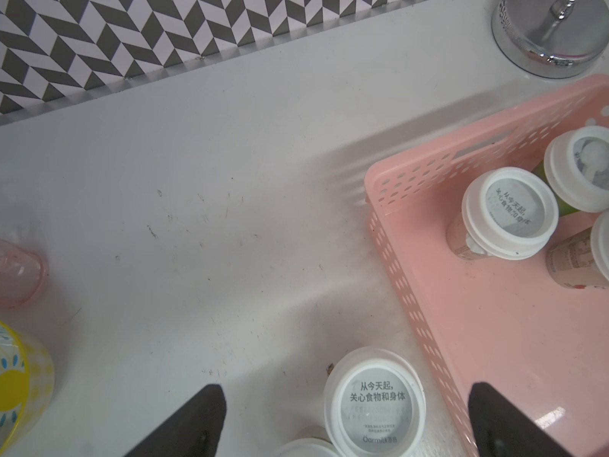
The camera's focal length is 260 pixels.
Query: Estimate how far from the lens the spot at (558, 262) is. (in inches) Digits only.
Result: 9.2
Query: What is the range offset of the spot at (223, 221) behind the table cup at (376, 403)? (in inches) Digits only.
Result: 4.9
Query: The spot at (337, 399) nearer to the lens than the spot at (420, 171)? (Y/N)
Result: Y
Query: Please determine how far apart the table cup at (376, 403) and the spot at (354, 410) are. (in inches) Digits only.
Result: 0.6
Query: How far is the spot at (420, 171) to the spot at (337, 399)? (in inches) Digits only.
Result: 7.3
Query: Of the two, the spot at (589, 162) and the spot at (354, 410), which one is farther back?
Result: spot at (589, 162)
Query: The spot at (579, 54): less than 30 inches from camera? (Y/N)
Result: Y
